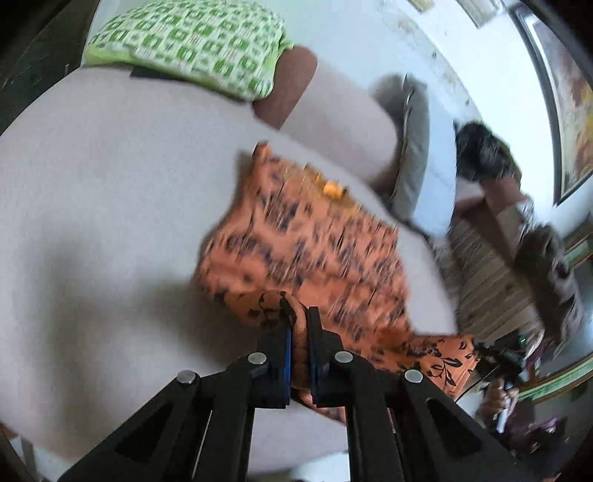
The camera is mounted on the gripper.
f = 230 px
Length of the straight line joining the spot at x=274, y=164 and the spot seen at x=111, y=207? 294 millimetres
Which is at less depth: the spot at x=471, y=229 or the spot seen at x=111, y=207? the spot seen at x=111, y=207
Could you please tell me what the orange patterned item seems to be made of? It seems to be made of soft fabric.
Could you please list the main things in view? I can see a folded piece of patterned cloth, a large pale padded seat, several cushions, a framed picture and black gripper jaws.
I want to know how far the spot at x=129, y=399 is from the camera. 142 millimetres
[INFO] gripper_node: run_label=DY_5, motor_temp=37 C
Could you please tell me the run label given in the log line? The run label is DY_5.
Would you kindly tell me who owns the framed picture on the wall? I can't tell who owns it from the photo.
